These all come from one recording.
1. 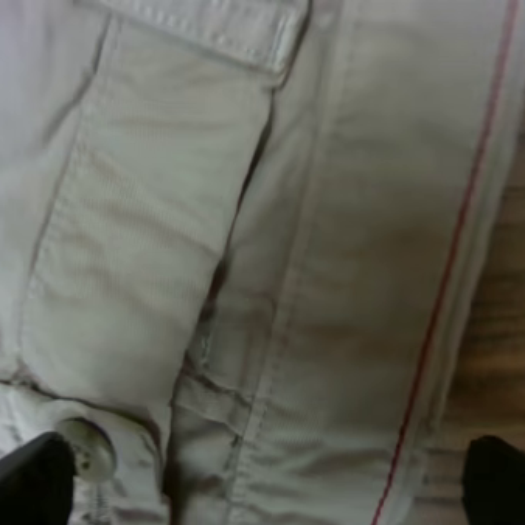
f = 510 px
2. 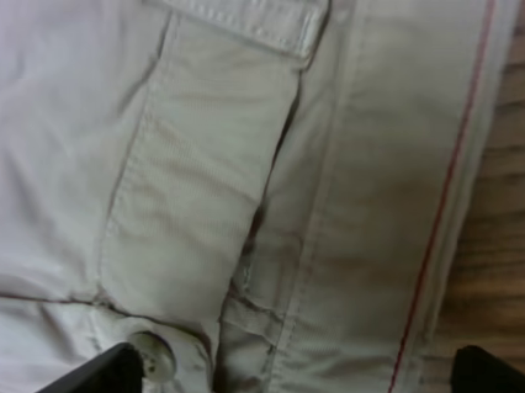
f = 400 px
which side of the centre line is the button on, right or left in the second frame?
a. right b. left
b.
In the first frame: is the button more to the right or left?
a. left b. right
a.
